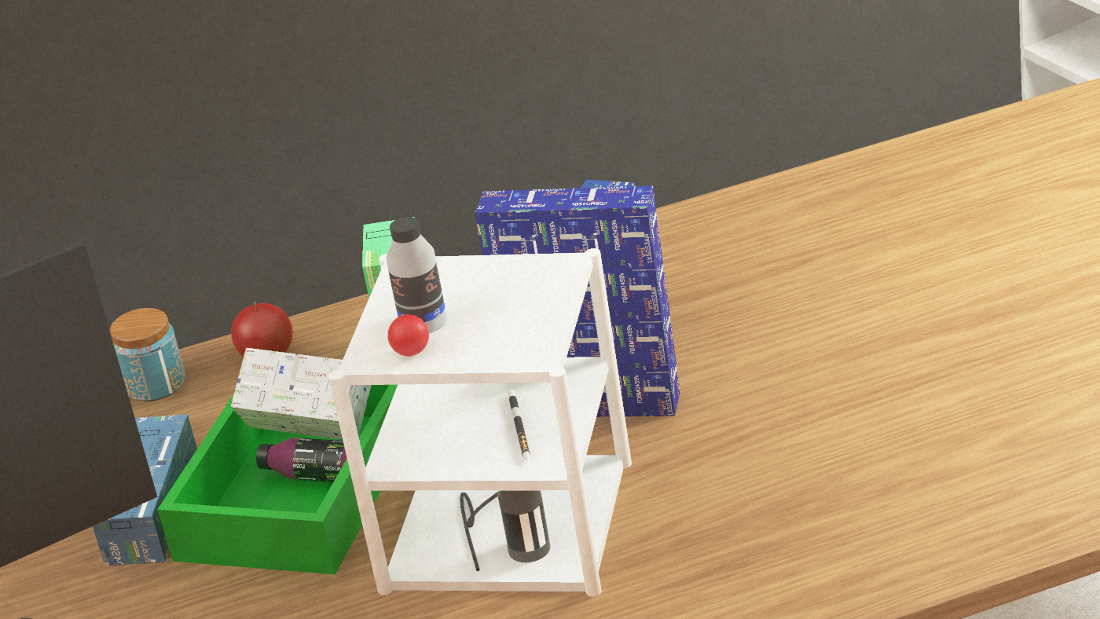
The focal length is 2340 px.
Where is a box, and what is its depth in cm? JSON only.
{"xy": [292, 393], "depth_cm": 267.7}
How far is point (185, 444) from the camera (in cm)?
275.6
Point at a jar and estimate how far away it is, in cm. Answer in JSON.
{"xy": [148, 354], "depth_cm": 289.0}
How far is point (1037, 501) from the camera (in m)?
2.526
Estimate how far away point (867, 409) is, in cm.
270.9
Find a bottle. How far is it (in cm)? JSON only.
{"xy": [524, 525], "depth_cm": 251.1}
